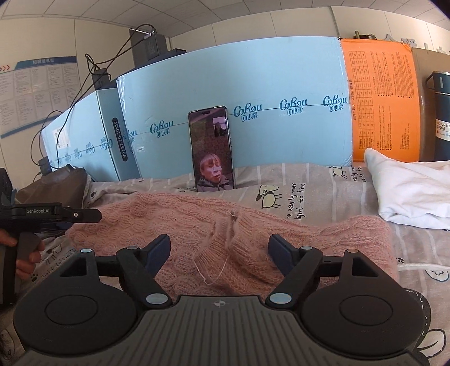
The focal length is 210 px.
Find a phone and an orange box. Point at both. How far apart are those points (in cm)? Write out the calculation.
Phone: pixel (208, 125), depth ≈ 37.6 cm
Orange box: pixel (375, 75), depth ≈ 31.3 cm
Offset across the image ≈ 38.6 cm
Depth offset = 37.6 − 31.3 = 6.3 cm
Straight-line distance = √(offset across the image² + depth offset²) = √(38.6² + 6.3²) = 39.1 cm
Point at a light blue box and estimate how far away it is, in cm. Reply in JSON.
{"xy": [283, 89], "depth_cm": 34.8}
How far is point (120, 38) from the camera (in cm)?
249.2
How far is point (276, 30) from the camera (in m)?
3.000
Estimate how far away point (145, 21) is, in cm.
256.7
